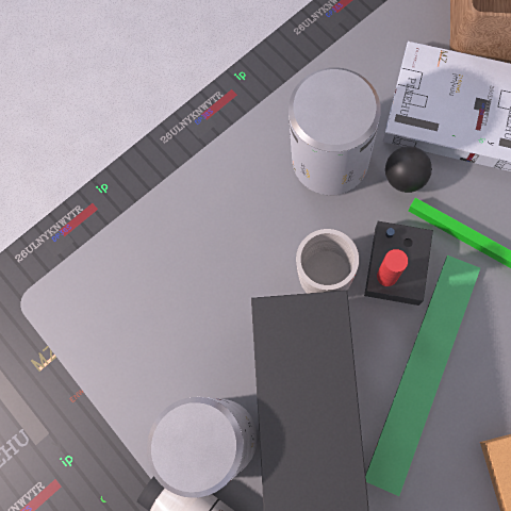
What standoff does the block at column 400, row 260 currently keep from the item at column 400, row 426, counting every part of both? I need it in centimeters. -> 0.8
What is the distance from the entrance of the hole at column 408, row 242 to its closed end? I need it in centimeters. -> 0.5
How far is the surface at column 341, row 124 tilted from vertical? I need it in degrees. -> 90
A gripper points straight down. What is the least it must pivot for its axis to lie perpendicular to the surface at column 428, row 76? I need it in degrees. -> 0
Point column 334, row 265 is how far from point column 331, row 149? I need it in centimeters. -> 12.4
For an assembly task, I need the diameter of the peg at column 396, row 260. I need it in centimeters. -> 1.8
